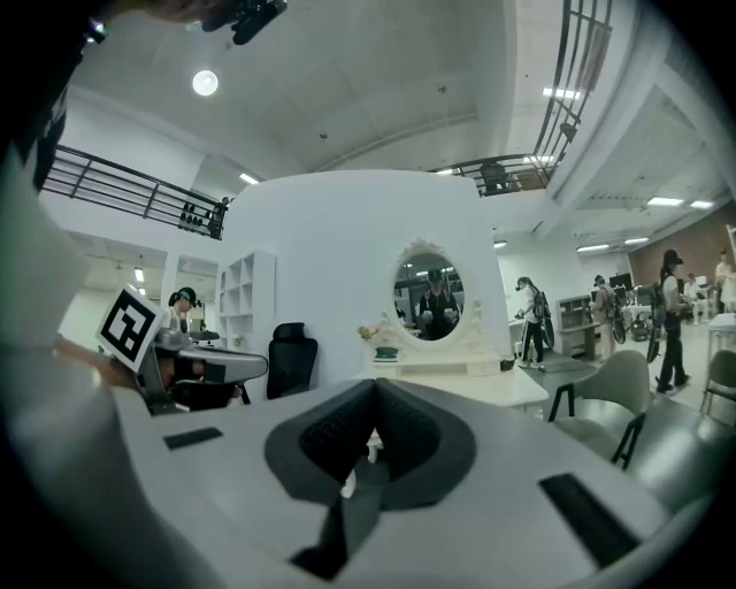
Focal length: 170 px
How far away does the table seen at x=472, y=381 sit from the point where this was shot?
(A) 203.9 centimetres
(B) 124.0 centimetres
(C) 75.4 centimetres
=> (C) 75.4 centimetres
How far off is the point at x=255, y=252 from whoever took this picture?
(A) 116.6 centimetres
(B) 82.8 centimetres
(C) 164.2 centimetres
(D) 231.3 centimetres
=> (C) 164.2 centimetres
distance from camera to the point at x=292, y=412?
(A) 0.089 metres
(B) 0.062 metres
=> (B) 0.062 metres
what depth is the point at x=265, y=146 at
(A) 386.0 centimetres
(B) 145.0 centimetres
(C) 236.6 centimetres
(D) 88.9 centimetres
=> (A) 386.0 centimetres
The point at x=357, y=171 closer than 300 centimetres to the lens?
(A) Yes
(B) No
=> (A) Yes
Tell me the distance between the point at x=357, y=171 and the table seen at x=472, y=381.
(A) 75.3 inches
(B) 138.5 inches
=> (A) 75.3 inches
